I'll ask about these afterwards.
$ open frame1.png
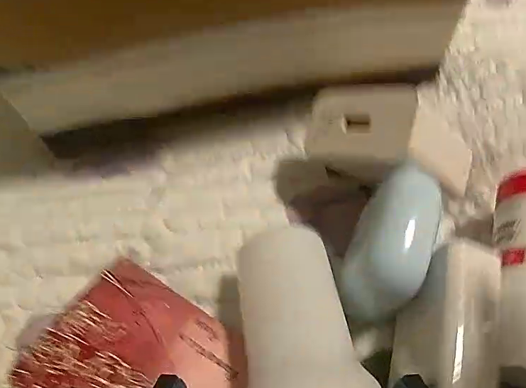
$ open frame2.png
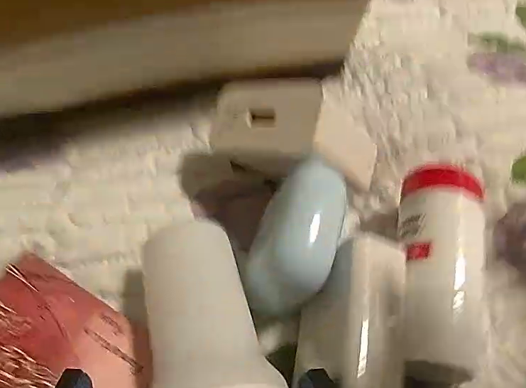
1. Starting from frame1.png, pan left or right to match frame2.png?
Right.
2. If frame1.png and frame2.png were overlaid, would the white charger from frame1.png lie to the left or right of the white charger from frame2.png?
Right.
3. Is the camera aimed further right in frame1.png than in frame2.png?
No.
